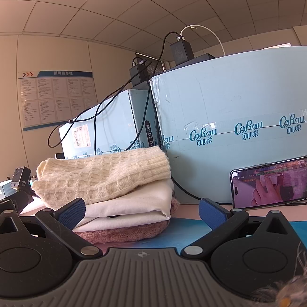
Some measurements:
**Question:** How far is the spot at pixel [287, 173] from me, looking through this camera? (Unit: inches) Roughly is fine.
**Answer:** ~10 in

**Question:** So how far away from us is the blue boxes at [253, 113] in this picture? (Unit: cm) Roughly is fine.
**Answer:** ~27 cm

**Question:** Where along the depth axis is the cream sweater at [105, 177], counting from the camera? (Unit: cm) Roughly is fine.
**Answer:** ~29 cm

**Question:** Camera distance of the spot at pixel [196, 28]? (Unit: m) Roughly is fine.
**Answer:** ~2.64 m

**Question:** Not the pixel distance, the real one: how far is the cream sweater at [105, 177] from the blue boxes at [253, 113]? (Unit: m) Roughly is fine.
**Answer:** ~0.28 m

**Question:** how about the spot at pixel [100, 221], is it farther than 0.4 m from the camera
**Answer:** nope

